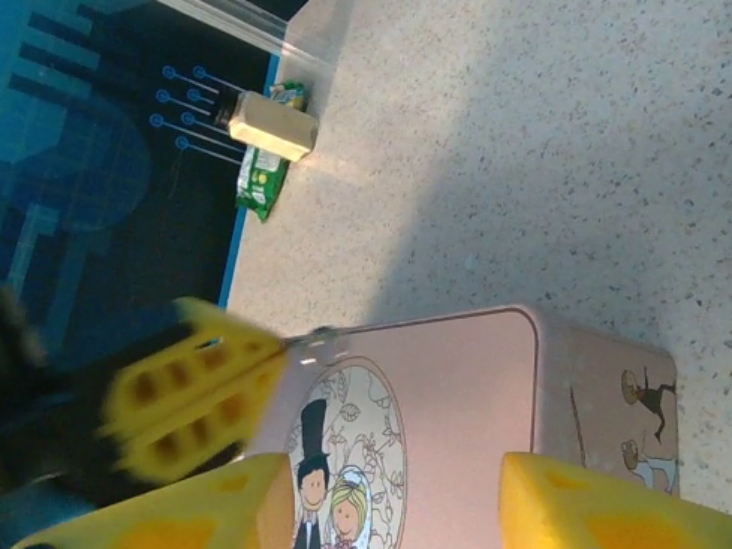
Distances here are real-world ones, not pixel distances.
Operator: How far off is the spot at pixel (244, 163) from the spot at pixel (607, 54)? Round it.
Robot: 53 cm
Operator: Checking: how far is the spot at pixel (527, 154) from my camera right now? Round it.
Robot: 35 cm
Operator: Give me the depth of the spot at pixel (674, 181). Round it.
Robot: 26 cm
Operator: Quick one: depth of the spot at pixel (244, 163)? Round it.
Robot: 76 cm
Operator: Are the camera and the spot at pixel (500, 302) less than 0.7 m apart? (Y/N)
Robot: Y
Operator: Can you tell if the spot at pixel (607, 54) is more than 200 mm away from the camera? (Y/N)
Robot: Y
